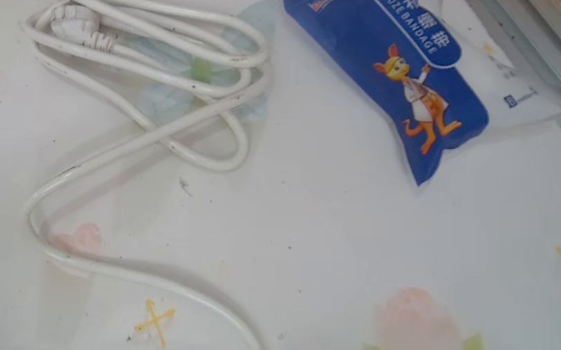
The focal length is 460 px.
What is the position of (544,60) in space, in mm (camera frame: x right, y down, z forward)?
(161, -71, 372)

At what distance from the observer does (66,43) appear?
0.289 m

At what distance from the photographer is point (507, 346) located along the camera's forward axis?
295 millimetres

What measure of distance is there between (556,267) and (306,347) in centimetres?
13.8

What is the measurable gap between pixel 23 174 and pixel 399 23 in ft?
0.843

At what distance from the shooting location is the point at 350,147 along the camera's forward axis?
0.319 meters

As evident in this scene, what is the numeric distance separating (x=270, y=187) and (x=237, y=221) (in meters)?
0.029

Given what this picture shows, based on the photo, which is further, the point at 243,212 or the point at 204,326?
the point at 243,212

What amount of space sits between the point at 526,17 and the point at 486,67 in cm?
11.1

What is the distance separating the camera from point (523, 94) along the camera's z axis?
11.93 inches

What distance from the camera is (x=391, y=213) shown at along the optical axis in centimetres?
30.9

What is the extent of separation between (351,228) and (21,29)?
0.910 ft

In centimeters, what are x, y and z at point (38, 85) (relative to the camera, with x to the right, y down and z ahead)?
(-18.0, -6.3, 31.2)

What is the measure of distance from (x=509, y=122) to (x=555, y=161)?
45 mm

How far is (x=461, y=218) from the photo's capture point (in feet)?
1.025

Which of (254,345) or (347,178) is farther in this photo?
(347,178)

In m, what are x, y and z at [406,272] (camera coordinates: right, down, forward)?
(0.065, 0.051, 0.301)

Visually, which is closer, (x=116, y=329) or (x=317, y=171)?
(x=116, y=329)

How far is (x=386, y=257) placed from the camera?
302mm

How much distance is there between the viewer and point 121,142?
0.999 feet

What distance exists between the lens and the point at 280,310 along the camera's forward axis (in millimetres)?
287
